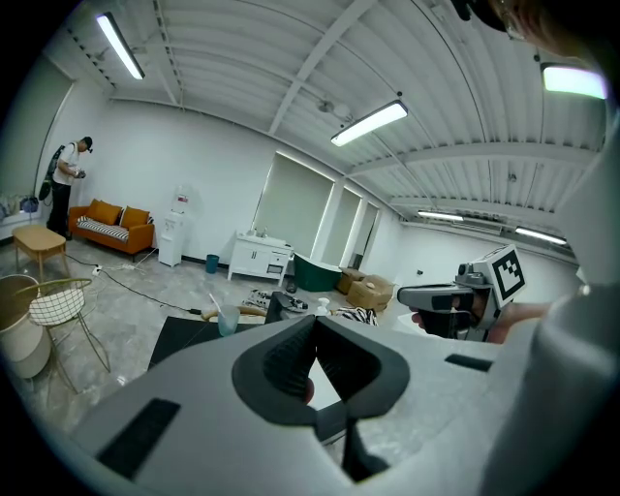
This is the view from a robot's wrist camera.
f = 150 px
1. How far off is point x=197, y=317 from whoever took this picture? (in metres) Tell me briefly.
I'd say 1.18 m.
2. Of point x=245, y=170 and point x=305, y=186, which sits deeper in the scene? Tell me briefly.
That would be point x=305, y=186.
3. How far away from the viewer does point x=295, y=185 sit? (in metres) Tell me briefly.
Looks like 2.92 m.
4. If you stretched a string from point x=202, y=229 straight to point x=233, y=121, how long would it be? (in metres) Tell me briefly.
About 1.96 m, straight-line.
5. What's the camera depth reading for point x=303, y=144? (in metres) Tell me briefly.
Roughly 2.48 m.
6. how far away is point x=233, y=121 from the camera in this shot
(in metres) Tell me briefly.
Its depth is about 1.87 m.
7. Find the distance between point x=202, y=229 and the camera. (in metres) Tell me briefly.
Estimated at 2.22 m.
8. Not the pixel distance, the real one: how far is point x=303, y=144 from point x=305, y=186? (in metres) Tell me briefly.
I get 0.86 m.
